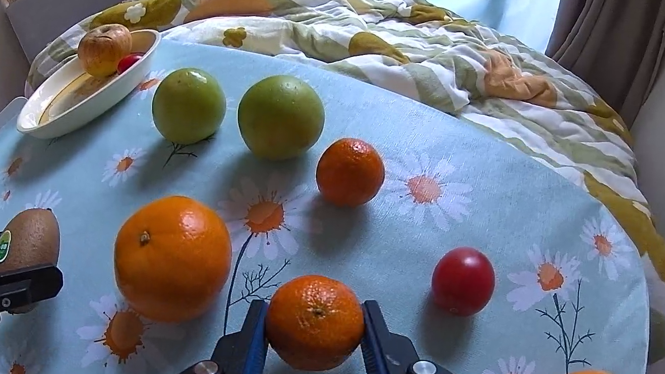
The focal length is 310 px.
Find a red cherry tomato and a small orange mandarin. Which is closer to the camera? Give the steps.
Red cherry tomato: pixel (463, 282), depth ≈ 12.5 cm
Small orange mandarin: pixel (315, 322), depth ≈ 9.9 cm
Compare the depths: 9.9 < 12.5
Closer: small orange mandarin
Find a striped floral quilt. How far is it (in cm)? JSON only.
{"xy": [412, 40], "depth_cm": 69.0}
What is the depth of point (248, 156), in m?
0.199
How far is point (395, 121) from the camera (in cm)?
21.6
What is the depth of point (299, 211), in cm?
17.5
